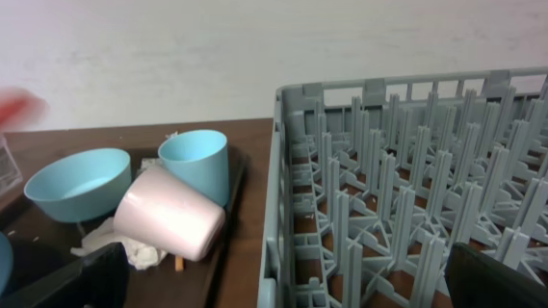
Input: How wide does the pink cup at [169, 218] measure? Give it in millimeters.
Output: 88 mm
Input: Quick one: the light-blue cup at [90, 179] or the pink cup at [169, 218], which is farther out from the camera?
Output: The light-blue cup
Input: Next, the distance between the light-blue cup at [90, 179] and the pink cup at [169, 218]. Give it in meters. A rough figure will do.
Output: 0.24 m
